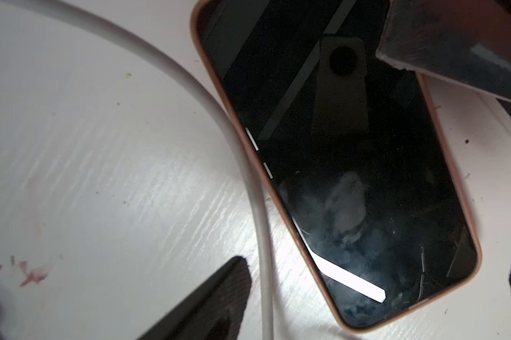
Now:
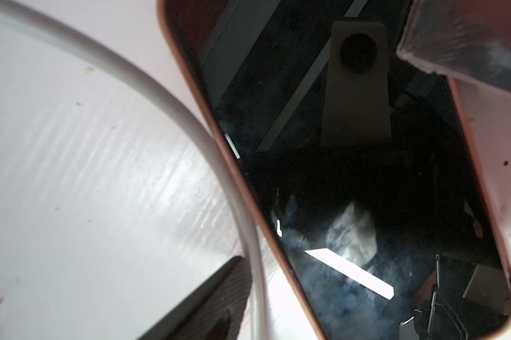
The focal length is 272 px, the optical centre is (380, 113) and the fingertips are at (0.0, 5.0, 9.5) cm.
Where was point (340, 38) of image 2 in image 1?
[328, 50]
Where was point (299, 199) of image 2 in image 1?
[301, 174]
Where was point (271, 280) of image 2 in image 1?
[279, 247]
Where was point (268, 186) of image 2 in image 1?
[276, 163]
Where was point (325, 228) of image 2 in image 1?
[324, 197]
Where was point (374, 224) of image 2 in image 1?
[363, 192]
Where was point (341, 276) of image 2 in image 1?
[338, 236]
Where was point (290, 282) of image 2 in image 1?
[297, 243]
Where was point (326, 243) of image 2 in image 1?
[325, 209]
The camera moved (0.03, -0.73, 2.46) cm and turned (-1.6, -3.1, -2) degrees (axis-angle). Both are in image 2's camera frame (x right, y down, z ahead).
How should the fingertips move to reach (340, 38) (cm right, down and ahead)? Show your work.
Same point in image 1: (328, 50)
Lens distortion: small
Corrected for the turn = (328, 50) rotated by (1.6, 3.1, 2) degrees = (345, 41)
Shift in x = 345 - 340 = 5 px, too small to triangulate
Depth ≈ 8.6 cm
Right of the camera ≈ -1.3 cm
Down from the camera ≈ -2.2 cm
From the fingertips = (right, down, depth) - fingertips = (-1.3, -2.2, 8.6) - (0.0, 5.0, 9.5) = (-1.3, -7.2, -0.9) cm
Would the fingertips close on that exact spot? no
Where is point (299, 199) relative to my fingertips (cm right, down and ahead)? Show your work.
Same point in image 1: (301, 174)
Lens distortion: small
Corrected for the turn = (301, 174) rotated by (1.6, 3.1, 2) degrees = (315, 163)
Shift in y = 163 - 199 = -36 px
Pixels from centre = 163 - 113 = 50 px
Depth = (focal length · move down - pixels from centre · move ahead) / shift = (272 · (-0.73) - 50 · 2.46) / (-36) = (-198.56 - 123) / (-36) = -321.56 / (-36) = 8.9 cm
Right of the camera ≈ -2.7 cm
Down from the camera ≈ 2.6 cm
From the fingertips = (right, down, depth) - fingertips = (-2.7, 2.6, 8.9) - (0.0, 5.0, 9.5) = (-2.7, -2.4, -0.6) cm
Would the fingertips close on that exact spot? no
